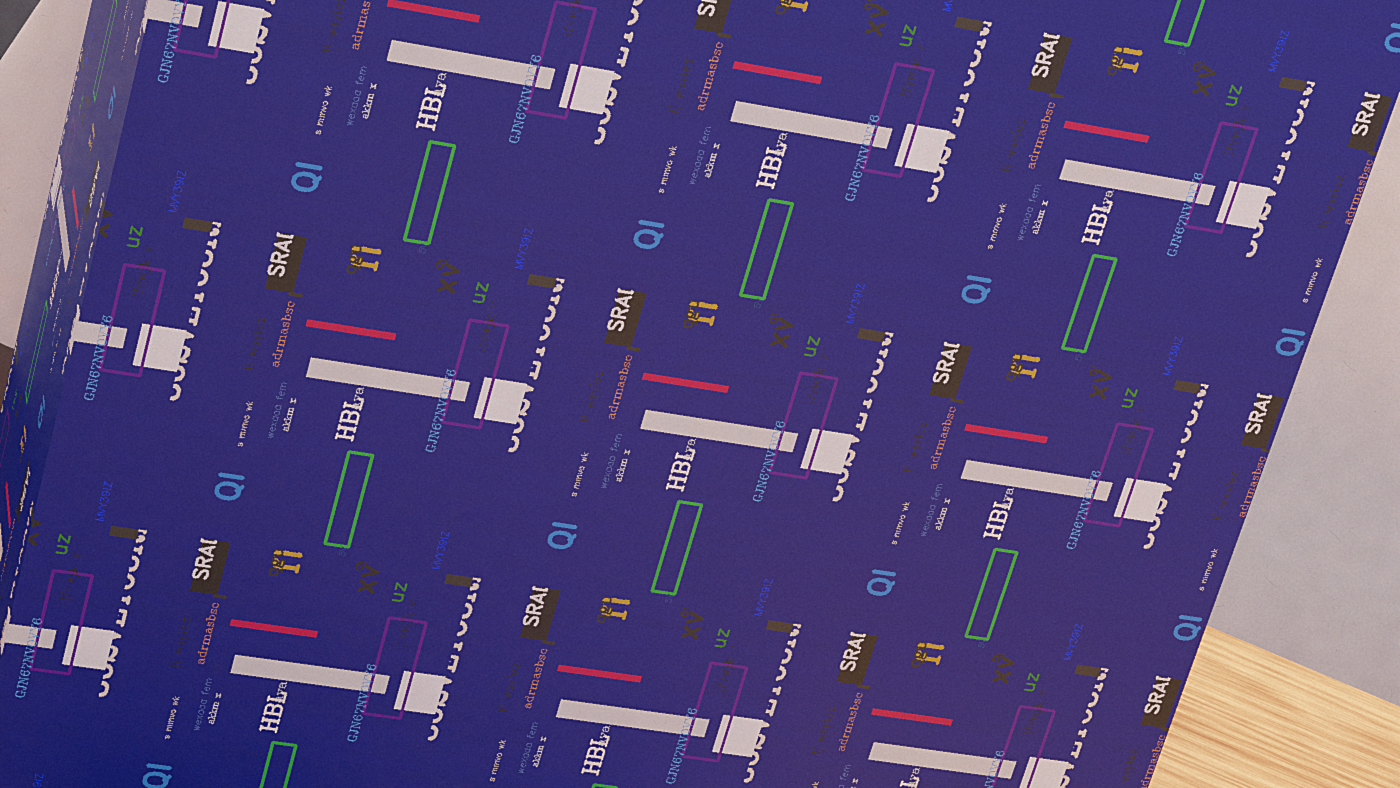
Tell me the distance from the camera to the surface at (911, 81). Use millimeters. Roughly is fine. Write numbers in words. Seven hundred two millimetres.
Please report the distance between the lens and the surface at (785, 389). Use millimeters. Roughly is fine. Write numbers in words. Seven hundred twenty-four millimetres.
How far away from the viewer does the surface at (827, 208) sit? Use millimeters. Roughly is fine. Write numbers in words. Seven hundred ten millimetres.
i need the depth for the surface at (585, 734)
Use millimeters. Roughly is fine. Write numbers in words. Seven hundred forty-nine millimetres.
At what distance from the camera does the surface at (1235, 667) appear? Use millimeters. Roughly is fine. Write numbers in words. One thousand forty-eight millimetres.
Give me the depth of the surface at (1303, 539). Use millimeters. Roughly is fine. Write numbers in words. One thousand one hundred eighty-five millimetres.
Checking: how far is the surface at (684, 388) from my camera right now? Use millimeters. Roughly is fine. Write numbers in words. Seven hundred twenty-one millimetres.
